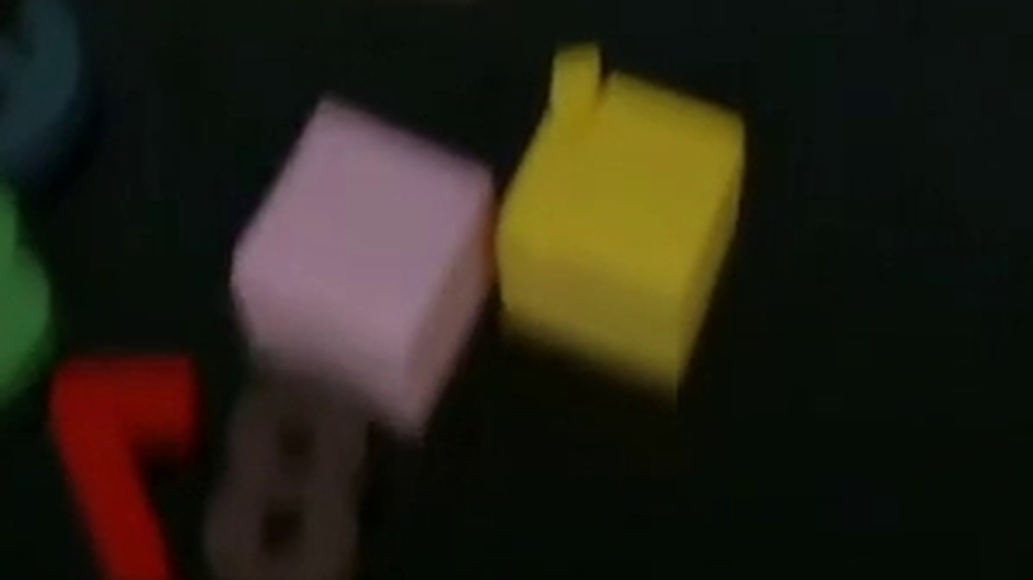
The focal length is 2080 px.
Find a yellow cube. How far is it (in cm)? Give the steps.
Location: (620, 205)
Edges: (516, 176), (723, 254)
Span in pixels = √((723 - 516)² + (254 - 176)²) = 221 px
True span ≈ 4.2 cm
Depth = focal length × true span / span in pixels = 2080 × 4.2 / 221 = 39.5 cm
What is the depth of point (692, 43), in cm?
44.5
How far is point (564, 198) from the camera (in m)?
0.387
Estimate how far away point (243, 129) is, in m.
0.438
